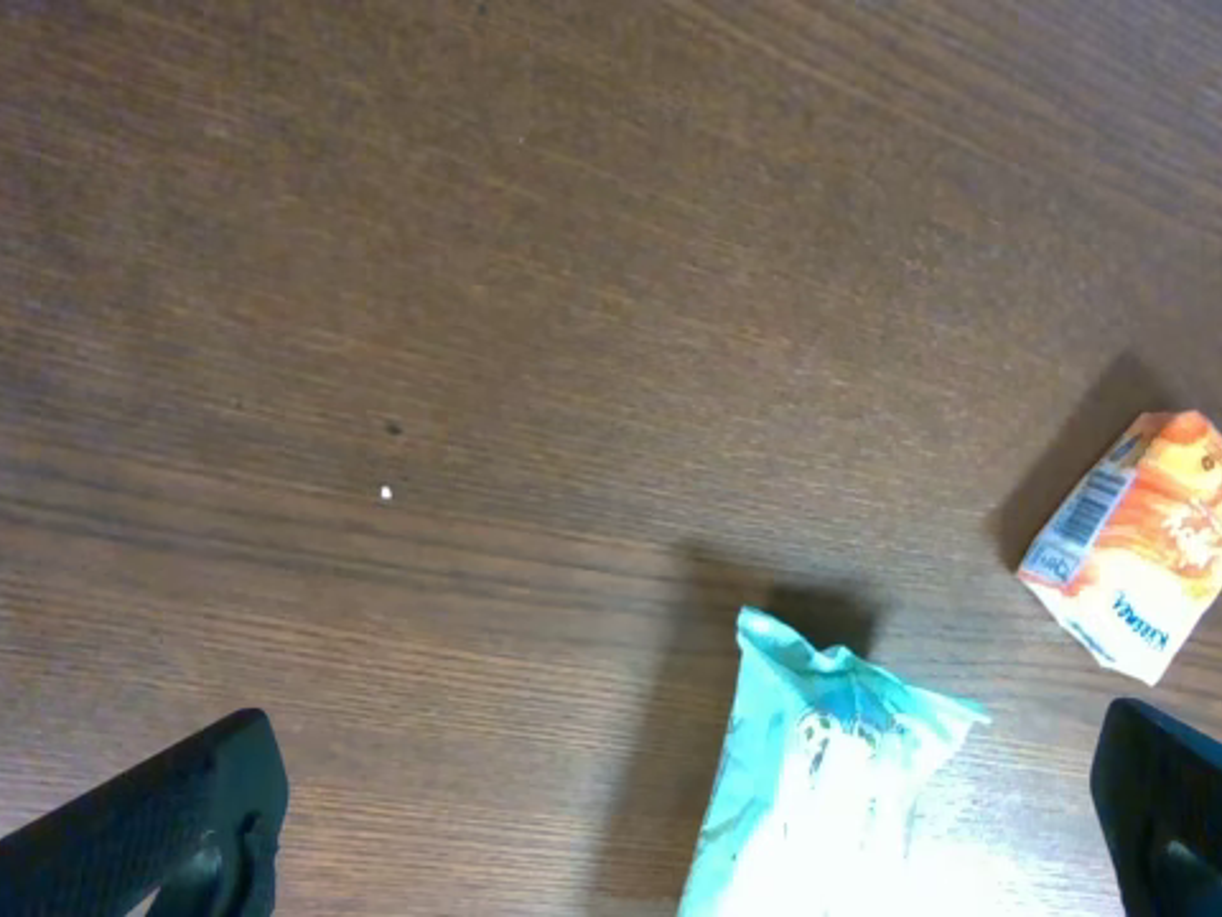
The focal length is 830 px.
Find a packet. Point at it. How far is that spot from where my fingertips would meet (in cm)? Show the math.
Where the fingertips would meet: pixel (686, 753), depth ≈ 9.5 cm
Packet: pixel (1141, 546), depth ≈ 25.6 cm
Forward = object depth - fingertip depth = 25.6 - 9.5 = 16.1 cm
Right of the fingertips ≈ 14.0 cm
Down from the fingertips ≈ -0.7 cm
Straight-line distance = √(forward² + right² + down²) = √(16.1² + 14.0² + (-0.7)²) = 21.3 cm
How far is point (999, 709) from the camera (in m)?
0.281
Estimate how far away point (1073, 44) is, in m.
0.254
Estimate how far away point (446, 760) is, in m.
0.227
